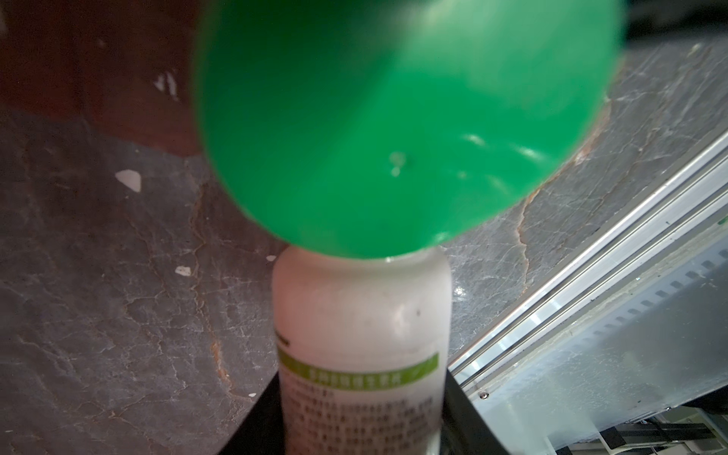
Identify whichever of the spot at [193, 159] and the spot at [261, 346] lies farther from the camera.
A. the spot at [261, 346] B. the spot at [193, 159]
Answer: A
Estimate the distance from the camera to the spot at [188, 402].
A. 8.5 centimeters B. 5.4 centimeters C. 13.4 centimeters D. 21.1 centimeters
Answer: D
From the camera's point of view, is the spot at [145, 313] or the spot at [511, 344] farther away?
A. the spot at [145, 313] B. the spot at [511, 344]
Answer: B
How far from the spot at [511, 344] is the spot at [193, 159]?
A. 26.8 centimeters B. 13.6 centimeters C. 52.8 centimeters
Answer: A
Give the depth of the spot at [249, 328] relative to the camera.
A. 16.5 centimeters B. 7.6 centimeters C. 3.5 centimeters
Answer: A
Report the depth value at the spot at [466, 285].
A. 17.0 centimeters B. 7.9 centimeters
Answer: A
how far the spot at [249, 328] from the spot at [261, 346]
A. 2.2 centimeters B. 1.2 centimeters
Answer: A
